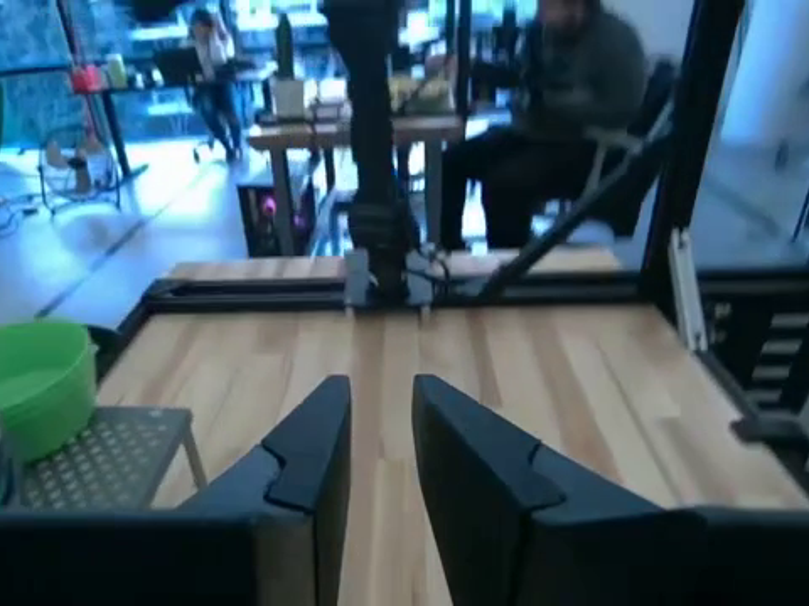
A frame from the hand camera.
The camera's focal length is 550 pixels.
Check the distance from my fingertips to the plain green bowl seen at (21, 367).
Approximately 16.3 inches

